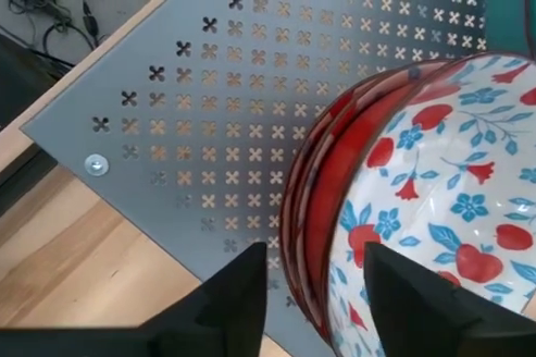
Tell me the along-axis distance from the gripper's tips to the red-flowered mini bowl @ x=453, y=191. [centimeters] 6.0
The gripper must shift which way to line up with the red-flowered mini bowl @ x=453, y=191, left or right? right
